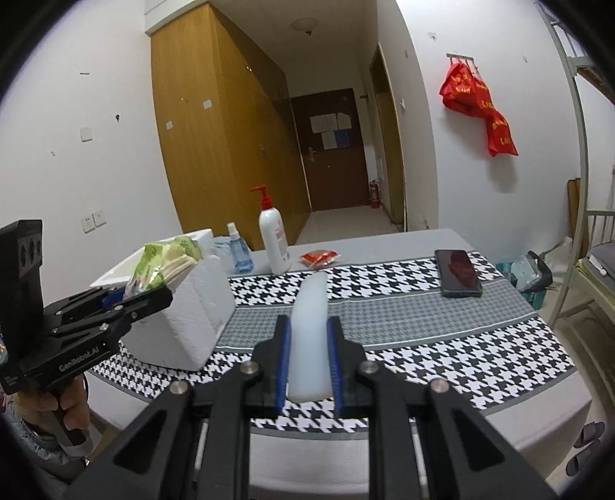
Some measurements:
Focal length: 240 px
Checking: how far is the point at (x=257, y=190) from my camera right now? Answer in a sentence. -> The z-distance from the camera to the point at (x=257, y=190) is 1.85 metres.
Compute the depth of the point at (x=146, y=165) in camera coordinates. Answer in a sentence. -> The camera depth at the point at (x=146, y=165) is 1.28 metres.
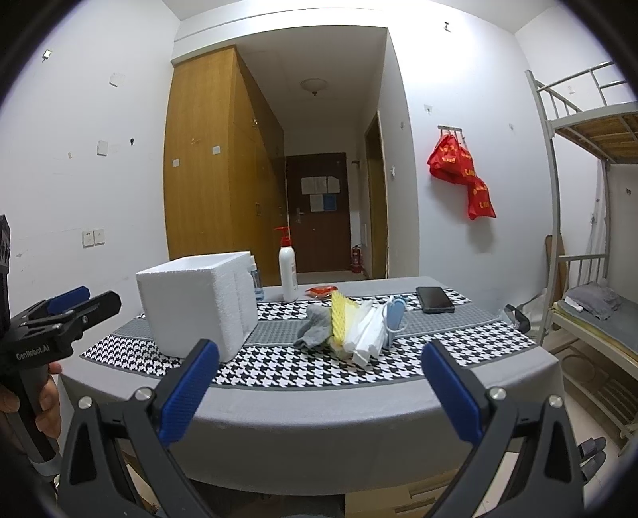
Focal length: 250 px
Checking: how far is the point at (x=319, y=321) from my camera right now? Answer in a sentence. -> The z-distance from the camera to the point at (x=319, y=321) is 0.41 metres.
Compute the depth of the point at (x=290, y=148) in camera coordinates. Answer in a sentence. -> The camera depth at the point at (x=290, y=148) is 3.86 metres.
